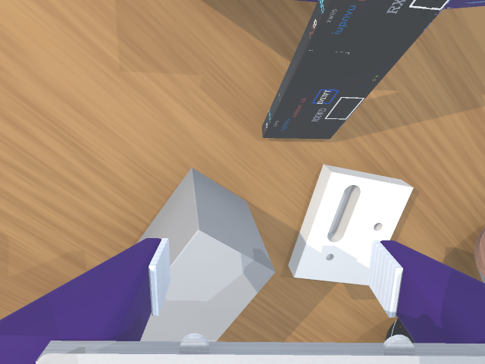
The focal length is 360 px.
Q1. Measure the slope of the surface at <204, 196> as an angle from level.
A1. About 90 deg.

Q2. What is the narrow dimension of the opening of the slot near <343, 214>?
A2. About 1.2 cm.

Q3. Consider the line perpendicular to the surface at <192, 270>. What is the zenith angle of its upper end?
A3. About 0 deg.

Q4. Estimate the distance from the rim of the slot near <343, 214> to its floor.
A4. About 1.2 cm.

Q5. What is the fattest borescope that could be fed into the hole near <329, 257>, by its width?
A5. About 0.5 cm.

